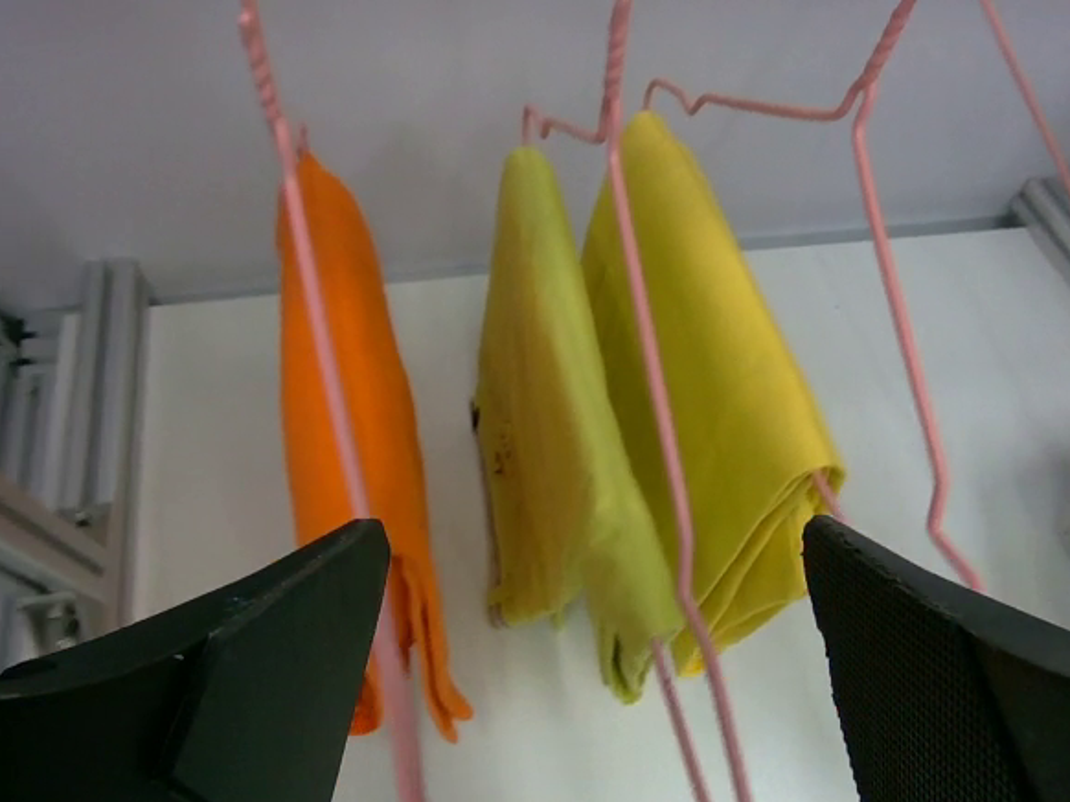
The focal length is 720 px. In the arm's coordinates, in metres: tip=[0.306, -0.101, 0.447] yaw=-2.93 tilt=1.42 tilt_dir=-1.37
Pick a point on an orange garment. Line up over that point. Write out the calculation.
Orange garment: at (377, 390)
Where the gripper would land: (516, 782)
Offset right in the image: about -0.079 m
Offset up in the image: about 0.123 m
Image right, in the arm's axes = (cos(yaw), sin(yaw)) = (cos(-2.93), sin(-2.93)) = (-0.978, -0.210)
Image up, in the arm's axes = (-sin(yaw), cos(yaw)) = (0.210, -0.978)
Move = offset right * image right + offset up * image up = -0.079 * (-0.978, -0.210) + 0.123 * (0.210, -0.978) = (0.103, -0.104) m
New position = tip + move = (0.306, -0.101) + (0.103, -0.104) = (0.409, -0.205) m
Distance to move = sqrt(0.103^2 + (-0.104)^2) = 0.146 m
Lined up before the move (within 0.02 m)? 0.146 >= 0.02, so no
